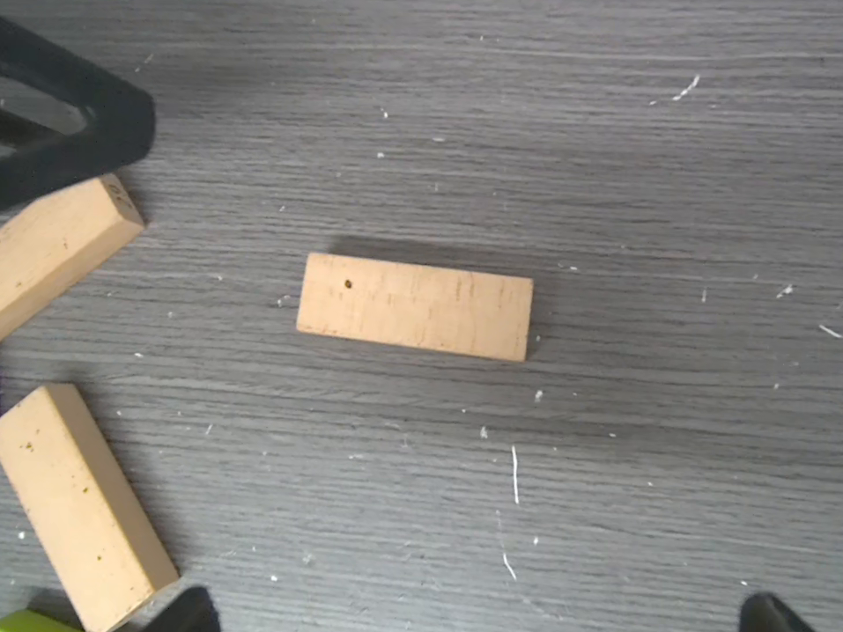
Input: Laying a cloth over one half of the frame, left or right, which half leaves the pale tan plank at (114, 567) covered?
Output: left
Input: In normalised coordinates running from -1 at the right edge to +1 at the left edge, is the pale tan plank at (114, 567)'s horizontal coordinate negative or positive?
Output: positive
